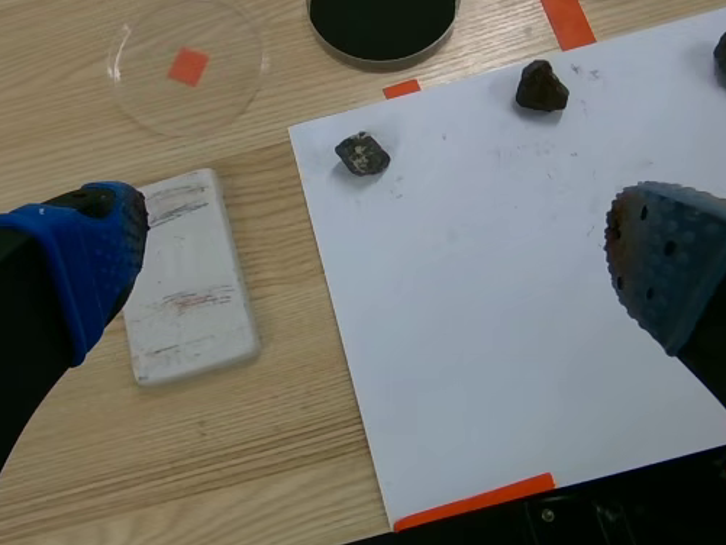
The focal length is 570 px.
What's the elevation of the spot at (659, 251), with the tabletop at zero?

Its height is 0.195 metres.

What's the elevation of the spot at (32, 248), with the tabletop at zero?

It's 0.213 metres up.

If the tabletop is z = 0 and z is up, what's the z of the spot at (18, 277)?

It's 0.216 metres up.

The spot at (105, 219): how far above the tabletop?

Its height is 0.200 metres.

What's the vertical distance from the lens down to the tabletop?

The camera is at 0.289 metres.

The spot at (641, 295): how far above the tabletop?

Its height is 0.188 metres.

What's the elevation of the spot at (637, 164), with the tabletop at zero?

Its height is 0.000 metres.

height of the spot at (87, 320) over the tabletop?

It's 0.198 metres up.

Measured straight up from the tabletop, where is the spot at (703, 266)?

It's 0.204 metres up.

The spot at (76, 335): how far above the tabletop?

It's 0.201 metres up.

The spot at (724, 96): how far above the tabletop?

It's 0.000 metres up.

